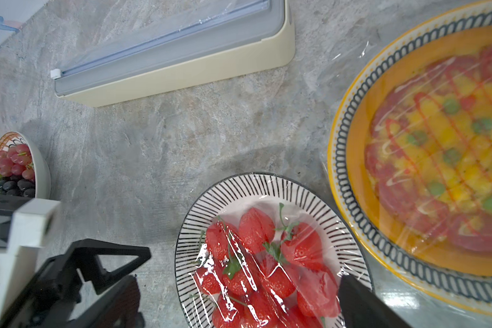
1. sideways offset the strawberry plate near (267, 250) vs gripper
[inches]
Right: 0.9 inches.
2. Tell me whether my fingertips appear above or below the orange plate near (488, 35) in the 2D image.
Below.
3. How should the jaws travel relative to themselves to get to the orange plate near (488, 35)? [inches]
Right: 7.3 inches, up: 3.9 inches, forward: 4.8 inches.
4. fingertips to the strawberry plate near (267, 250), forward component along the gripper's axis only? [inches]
3.8 inches.
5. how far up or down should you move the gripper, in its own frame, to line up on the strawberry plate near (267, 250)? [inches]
Down: 3.2 inches.
